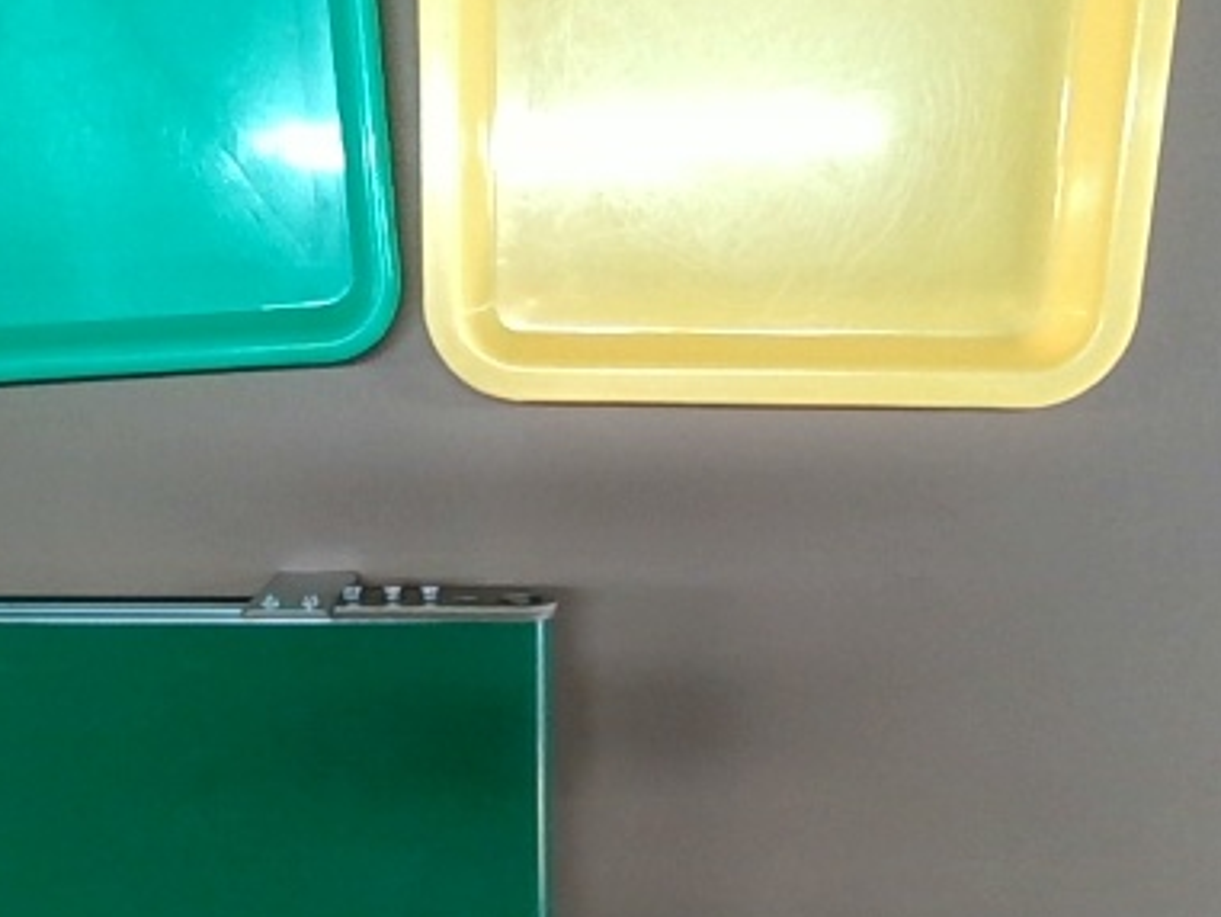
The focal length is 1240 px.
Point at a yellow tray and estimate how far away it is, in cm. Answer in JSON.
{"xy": [796, 107], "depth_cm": 46.7}
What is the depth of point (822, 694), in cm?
52.5
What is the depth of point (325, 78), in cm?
47.2
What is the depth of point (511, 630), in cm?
45.6
